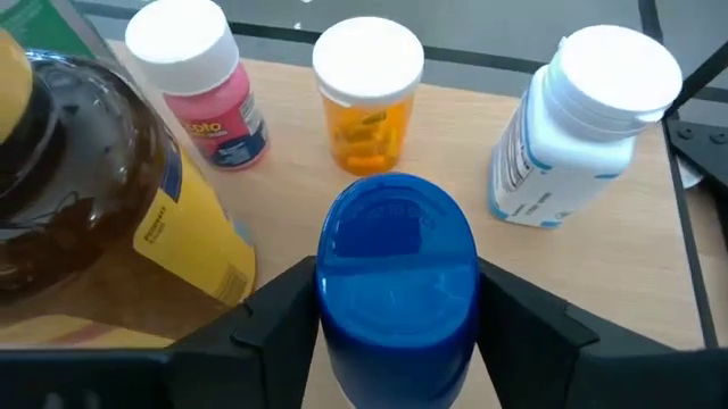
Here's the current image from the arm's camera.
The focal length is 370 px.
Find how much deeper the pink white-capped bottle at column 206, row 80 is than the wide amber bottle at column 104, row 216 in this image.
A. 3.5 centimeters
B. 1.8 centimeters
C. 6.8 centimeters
C.
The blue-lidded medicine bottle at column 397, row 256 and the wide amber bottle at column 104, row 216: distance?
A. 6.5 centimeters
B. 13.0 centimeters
A.
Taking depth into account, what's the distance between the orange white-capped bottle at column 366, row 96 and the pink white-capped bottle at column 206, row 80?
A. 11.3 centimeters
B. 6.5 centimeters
B.
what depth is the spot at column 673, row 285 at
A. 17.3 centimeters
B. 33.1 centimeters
A.
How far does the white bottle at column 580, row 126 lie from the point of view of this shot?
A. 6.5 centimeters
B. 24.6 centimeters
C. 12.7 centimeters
C.
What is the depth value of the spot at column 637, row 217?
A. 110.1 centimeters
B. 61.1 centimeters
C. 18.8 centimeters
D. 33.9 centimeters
C.
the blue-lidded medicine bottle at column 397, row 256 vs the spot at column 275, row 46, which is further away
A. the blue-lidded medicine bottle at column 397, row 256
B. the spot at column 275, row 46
B.
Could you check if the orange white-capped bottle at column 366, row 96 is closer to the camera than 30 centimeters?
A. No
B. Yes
B.
